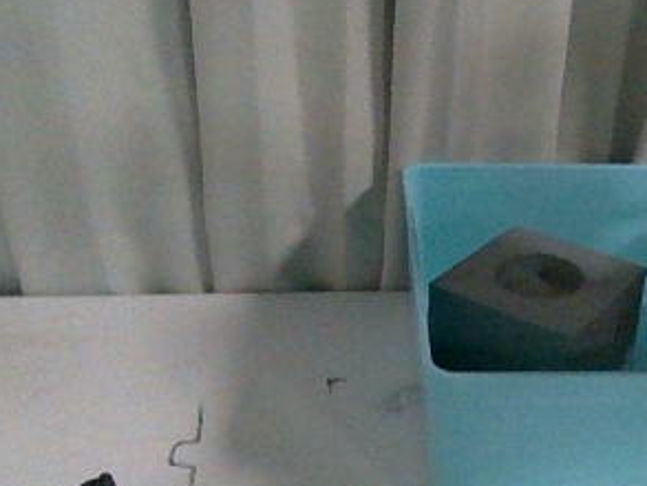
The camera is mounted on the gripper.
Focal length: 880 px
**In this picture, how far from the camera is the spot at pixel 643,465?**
0.399 metres

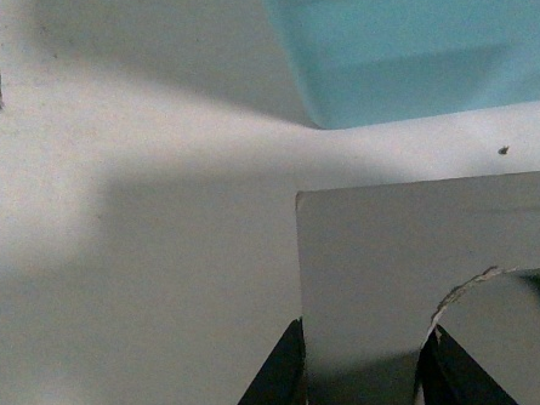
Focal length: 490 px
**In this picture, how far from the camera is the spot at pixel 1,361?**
0.188 metres

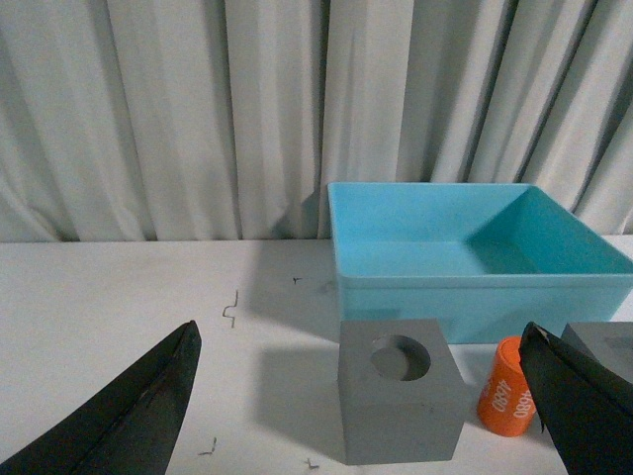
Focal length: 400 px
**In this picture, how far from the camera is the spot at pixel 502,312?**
0.415 metres

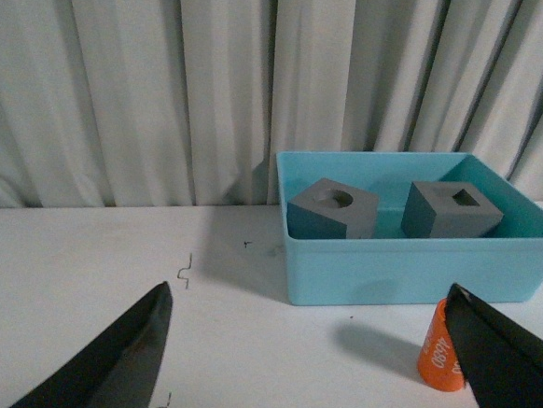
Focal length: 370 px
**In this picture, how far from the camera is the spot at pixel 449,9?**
0.501 metres

